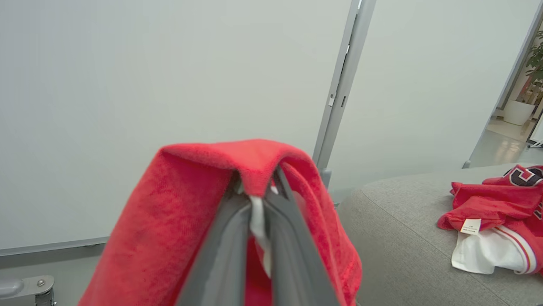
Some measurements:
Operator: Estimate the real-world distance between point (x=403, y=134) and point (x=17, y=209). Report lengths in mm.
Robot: approx 1224 millimeters
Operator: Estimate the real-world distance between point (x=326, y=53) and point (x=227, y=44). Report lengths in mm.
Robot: approx 292 millimeters
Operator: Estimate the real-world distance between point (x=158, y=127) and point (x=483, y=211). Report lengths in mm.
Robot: approx 658 millimeters
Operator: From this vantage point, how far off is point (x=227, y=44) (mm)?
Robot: Roughly 581 millimeters from the viewpoint.
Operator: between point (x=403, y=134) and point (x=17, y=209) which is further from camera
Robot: I'd go with point (x=403, y=134).
